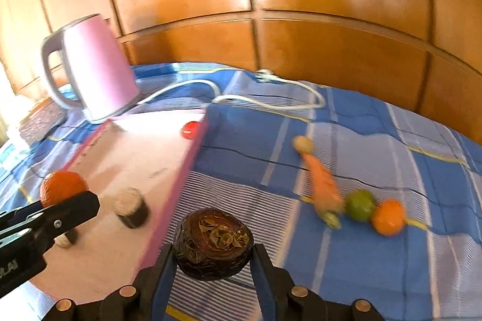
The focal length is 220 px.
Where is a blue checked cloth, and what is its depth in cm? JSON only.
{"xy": [379, 284], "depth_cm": 13.6}
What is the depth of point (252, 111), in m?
0.325
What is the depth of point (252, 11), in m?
0.341
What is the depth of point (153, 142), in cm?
31.9
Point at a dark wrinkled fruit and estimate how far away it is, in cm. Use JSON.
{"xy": [213, 244], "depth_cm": 10.5}
